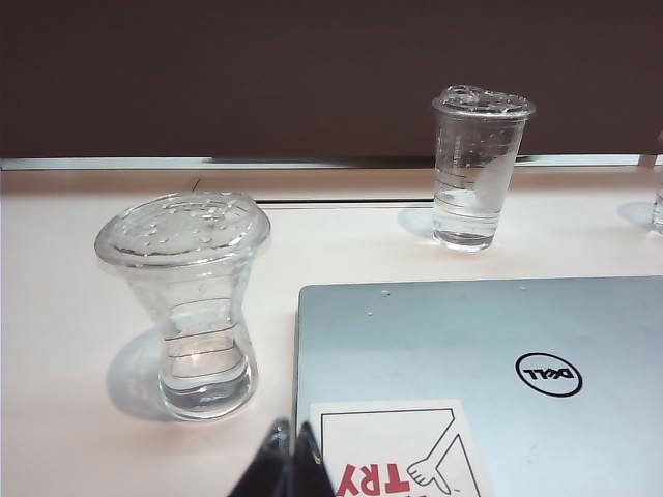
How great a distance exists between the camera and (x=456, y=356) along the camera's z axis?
0.32 metres

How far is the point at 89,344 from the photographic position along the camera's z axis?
1.180 feet

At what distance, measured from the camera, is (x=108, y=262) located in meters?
0.23

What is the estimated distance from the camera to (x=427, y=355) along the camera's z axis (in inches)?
12.62

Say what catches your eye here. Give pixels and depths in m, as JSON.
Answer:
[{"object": "coffee cup", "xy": [191, 310], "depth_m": 0.250}, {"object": "closed silver Dell laptop", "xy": [487, 362], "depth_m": 0.315}]

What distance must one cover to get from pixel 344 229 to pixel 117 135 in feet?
1.25

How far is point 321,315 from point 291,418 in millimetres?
85

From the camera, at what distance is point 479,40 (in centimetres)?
63.4

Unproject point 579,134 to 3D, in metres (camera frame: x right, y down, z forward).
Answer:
(0.359, -0.174, 0.710)

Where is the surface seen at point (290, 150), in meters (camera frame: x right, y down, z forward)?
(-0.075, -0.149, 0.704)

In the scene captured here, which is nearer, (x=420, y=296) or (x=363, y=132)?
(x=420, y=296)

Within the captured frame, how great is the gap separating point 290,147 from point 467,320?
438 mm

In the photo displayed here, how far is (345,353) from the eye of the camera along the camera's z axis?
1.055 feet

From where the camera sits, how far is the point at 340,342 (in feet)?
1.09

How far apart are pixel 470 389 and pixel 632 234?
361mm

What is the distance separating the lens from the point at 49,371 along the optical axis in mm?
334

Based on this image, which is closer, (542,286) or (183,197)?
(183,197)

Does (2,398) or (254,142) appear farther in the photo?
(254,142)
